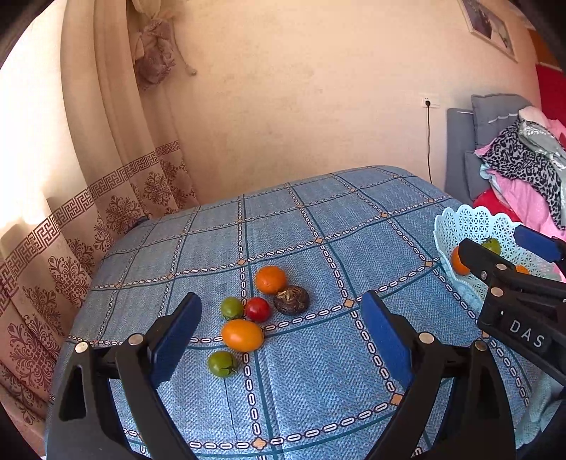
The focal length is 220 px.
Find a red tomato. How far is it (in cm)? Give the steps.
Location: (258, 310)
Opposite edges: (245, 309), (270, 309)
Size in the image = 270 - 245 = 25 px
Real size ~ 2.9 cm
Distance = focal length * real size / size in the image = 220 * 2.9 / 25 = 25.5 cm
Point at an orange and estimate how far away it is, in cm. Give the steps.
Location: (270, 278)
Opposite edges: (255, 280), (286, 280)
Size in the image = 286 - 255 = 31 px
Real size ~ 3.9 cm
Distance = focal length * real size / size in the image = 220 * 3.9 / 31 = 27.7 cm
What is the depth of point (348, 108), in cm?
100.5
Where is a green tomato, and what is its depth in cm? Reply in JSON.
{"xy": [223, 364], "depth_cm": 17.7}
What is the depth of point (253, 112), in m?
0.98
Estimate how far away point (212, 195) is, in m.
1.20
